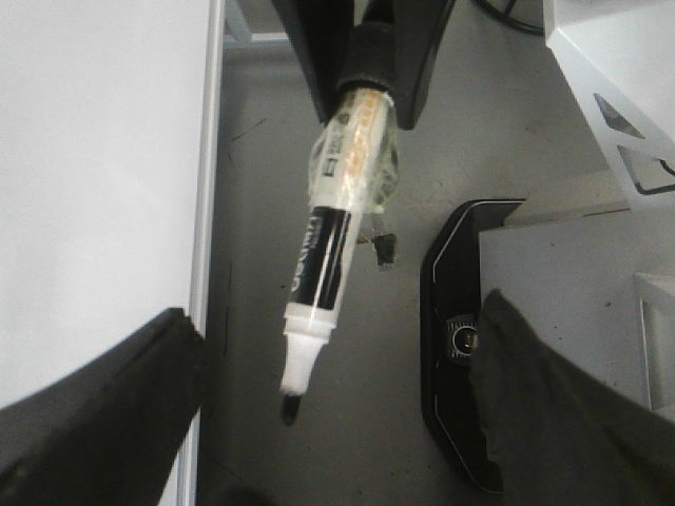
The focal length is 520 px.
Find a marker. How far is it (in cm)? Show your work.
Location: (348, 147)
Edge pixels: (282, 391), (365, 88)
Size in the image = √((365 - 282)² + (391 - 88)²) = 314 px
Real size ≈ 8.9 cm
Depth = focal length × real size / size in the image = 520 × 8.9 / 314 = 14.7 cm
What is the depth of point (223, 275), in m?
1.120
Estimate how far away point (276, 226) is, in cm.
113.2
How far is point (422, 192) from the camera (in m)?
1.126
